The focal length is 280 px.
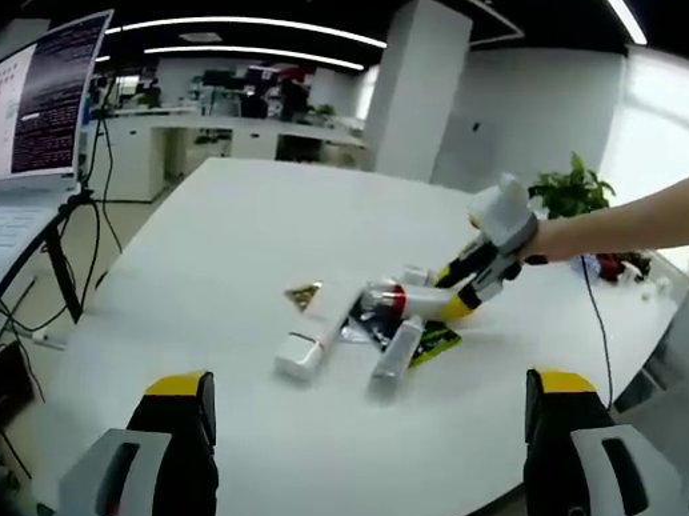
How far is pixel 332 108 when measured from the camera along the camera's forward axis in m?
4.731

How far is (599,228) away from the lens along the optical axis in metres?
0.227

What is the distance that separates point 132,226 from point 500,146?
355.8cm

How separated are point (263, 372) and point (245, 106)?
162.92 inches

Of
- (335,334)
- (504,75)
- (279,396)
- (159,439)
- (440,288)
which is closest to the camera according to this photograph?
(159,439)

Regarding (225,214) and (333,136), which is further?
(333,136)

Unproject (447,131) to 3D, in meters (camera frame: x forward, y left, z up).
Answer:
(3.366, -1.368, 1.715)

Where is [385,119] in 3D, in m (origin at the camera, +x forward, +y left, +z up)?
(2.573, -0.399, 1.390)

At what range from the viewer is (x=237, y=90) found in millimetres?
4219

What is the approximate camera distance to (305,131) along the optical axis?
2.483 m

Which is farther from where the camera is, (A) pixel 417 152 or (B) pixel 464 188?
(B) pixel 464 188

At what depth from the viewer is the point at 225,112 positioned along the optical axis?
4087 mm

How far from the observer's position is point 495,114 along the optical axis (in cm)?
258.8

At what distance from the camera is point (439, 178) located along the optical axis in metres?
3.563

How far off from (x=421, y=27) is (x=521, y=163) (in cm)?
172.0

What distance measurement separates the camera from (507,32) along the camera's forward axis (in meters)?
2.055

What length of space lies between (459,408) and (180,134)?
3.291m

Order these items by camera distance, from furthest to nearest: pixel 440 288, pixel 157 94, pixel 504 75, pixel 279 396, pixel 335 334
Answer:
1. pixel 157 94
2. pixel 504 75
3. pixel 440 288
4. pixel 335 334
5. pixel 279 396

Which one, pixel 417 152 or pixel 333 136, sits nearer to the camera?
pixel 333 136

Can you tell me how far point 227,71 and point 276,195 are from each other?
16.743 ft

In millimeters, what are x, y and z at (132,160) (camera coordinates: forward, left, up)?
(1836, 1866, 827)

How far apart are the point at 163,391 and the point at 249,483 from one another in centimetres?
14.9

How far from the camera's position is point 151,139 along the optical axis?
1.849 metres
